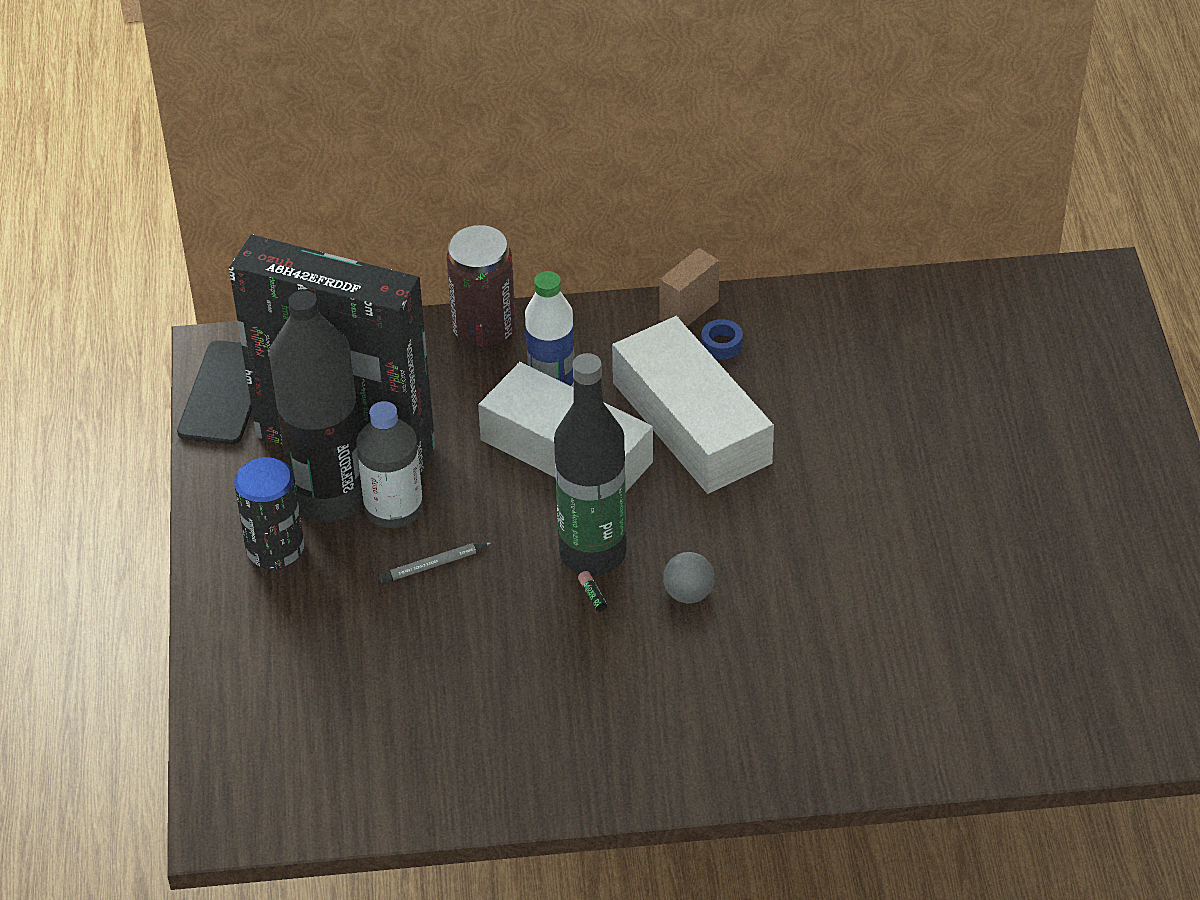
- the point at (x=1173, y=123) farther than the box near (x=692, y=404) by (cm): 147
- nearer the camera, the bottle near (x=317, y=411) or the point at (x=753, y=876): bottle near (x=317, y=411)
- real distance the bottle near (x=317, y=411) to the phone near (x=218, y=397) (cm): 30
- the phone near (x=218, y=397) range from camera (cm): 327
- depth at the point at (x=590, y=299) (cm): 338
- camera range to the point at (x=143, y=219) (cm): 452
